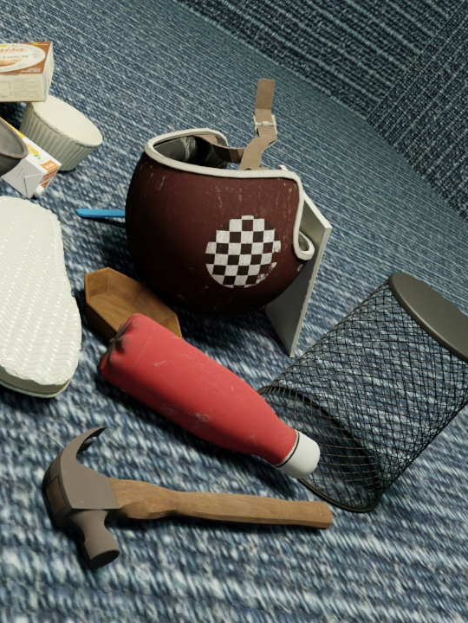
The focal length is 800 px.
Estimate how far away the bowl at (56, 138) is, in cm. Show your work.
Edge pixels: (28, 103), (84, 159)
Actual size: about 10.9 cm
Size in the image = sqrt((84 - 28)^2 + (159 - 103)^2) = 79 px
Depth = focal length * actual size / size in the image = 800 * 10.9 / 79 = 110.4 cm
